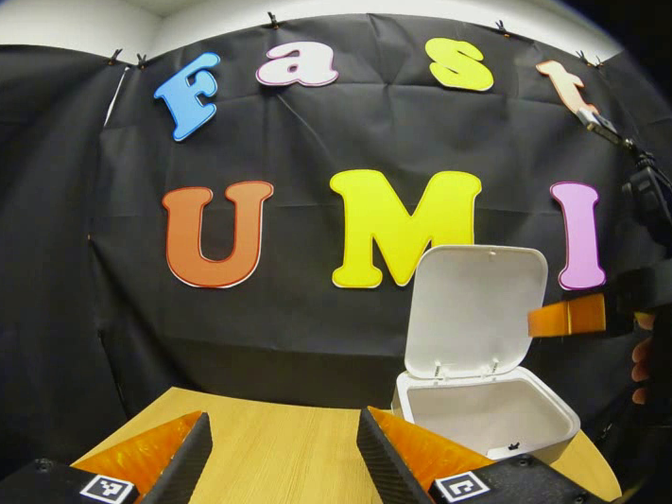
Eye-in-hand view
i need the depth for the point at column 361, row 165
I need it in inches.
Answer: 25.4 inches
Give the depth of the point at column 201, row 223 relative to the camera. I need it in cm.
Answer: 65.0 centimeters
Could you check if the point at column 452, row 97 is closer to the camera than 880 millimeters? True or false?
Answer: true
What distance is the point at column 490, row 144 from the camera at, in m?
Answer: 0.620 meters
